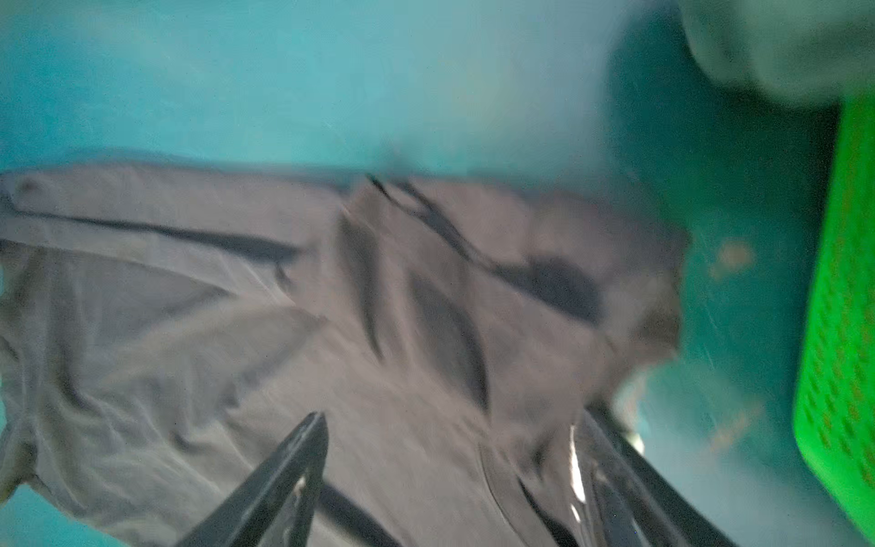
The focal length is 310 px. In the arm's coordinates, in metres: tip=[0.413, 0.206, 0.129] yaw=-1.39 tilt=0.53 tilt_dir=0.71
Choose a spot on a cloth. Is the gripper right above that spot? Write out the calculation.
Cloth: at (211, 302)
Spot straight below the gripper: (481, 340)
Gap right in the picture ≈ -0.227 m
Gap up in the picture ≈ 0.015 m
Picture right, in the arm's axes = (cos(yaw), sin(yaw)) = (cos(-1.39), sin(-1.39)) = (0.180, -0.984)
Picture up, in the arm's axes = (-sin(yaw), cos(yaw)) = (0.984, 0.180)
Move = gap right × picture right + gap up × picture up = -0.227 × (0.180, -0.984) + 0.015 × (0.984, 0.180) = (-0.026, 0.226) m
New position = tip + move = (0.413, 0.206) + (-0.026, 0.226) = (0.387, 0.432) m
Distance to move = √((-0.026)² + 0.226²) = 0.227 m
Lined up (within 0.02 m)? 0.227 ≥ 0.02, so no
